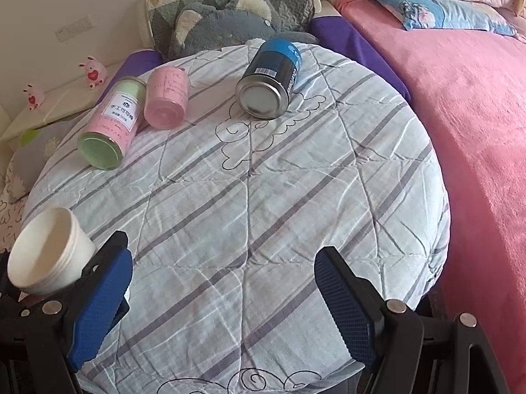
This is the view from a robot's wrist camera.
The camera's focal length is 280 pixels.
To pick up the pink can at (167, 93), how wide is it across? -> 0.055 metres
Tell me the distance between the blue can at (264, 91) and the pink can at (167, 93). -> 0.125 metres
